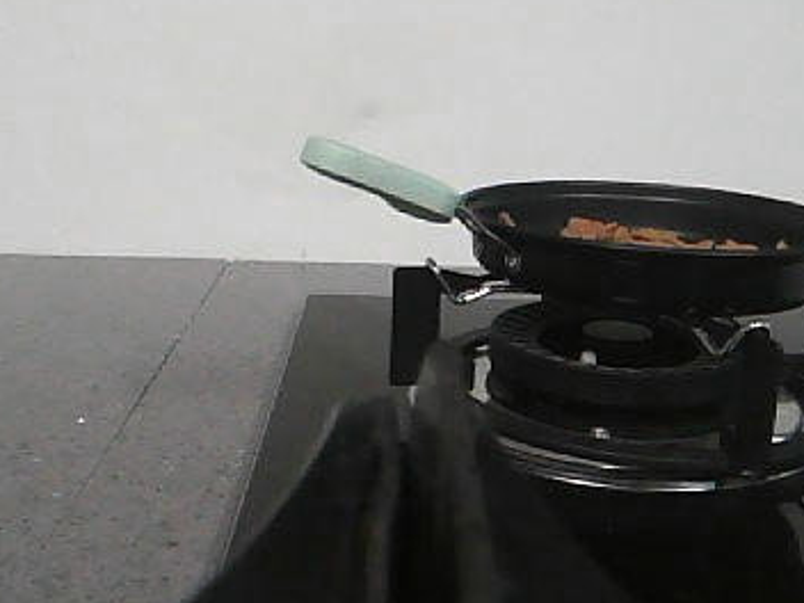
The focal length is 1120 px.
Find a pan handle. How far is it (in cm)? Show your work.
Location: (405, 188)
Edge pixels: (305, 150), (455, 210)
Size in pixels = √((455 - 305)² + (210 - 150)²) = 162 px
Physical size ≈ 6.2 cm
Distance from the camera = focal length · physical size / size in pixels = 1120 · 6.2 / 162 = 42.9 cm
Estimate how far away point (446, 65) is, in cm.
72.5
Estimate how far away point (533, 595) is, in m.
0.08
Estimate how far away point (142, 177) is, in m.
0.74
